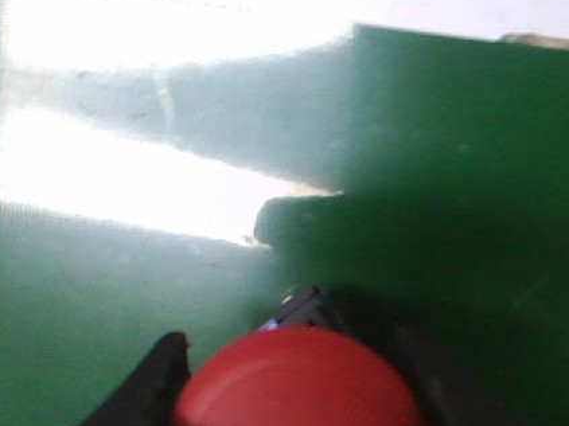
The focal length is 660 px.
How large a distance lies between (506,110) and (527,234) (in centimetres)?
3.3

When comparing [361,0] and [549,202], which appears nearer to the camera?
[549,202]

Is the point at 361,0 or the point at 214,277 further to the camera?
the point at 361,0

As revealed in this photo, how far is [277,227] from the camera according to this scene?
0.177 meters

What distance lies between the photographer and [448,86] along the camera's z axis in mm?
174

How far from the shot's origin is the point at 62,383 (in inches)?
7.08

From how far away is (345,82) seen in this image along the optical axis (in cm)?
17.6

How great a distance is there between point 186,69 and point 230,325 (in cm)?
7.0

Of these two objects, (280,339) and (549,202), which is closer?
(280,339)

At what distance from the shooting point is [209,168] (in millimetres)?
178

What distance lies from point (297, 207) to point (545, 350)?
0.073 meters

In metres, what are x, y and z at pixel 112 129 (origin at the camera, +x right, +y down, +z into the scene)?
(-0.047, -0.023, 0.180)

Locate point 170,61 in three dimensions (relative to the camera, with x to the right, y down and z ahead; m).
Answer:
(-0.031, -0.041, 0.178)

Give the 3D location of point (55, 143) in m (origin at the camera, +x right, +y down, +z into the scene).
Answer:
(-0.062, -0.019, 0.181)

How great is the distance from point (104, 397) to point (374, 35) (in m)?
0.120

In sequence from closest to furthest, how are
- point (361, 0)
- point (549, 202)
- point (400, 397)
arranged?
point (400, 397) < point (549, 202) < point (361, 0)

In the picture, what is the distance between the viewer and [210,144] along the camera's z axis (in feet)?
0.584

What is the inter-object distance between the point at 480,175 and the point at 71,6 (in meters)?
0.119

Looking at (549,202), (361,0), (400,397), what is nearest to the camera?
(400,397)

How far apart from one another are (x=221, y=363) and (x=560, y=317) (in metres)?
0.112

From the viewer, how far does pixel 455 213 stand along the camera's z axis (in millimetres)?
174

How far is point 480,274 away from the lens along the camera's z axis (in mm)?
173

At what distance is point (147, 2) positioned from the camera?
0.586 ft
